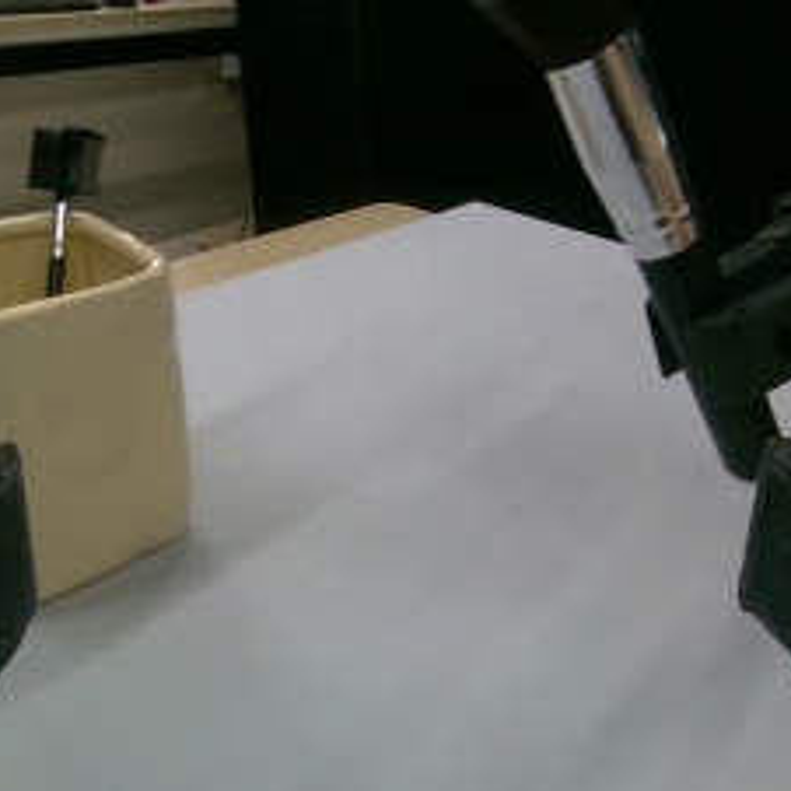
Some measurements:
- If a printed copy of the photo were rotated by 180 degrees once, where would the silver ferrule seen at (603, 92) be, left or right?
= left
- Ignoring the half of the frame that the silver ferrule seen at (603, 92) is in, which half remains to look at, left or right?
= left
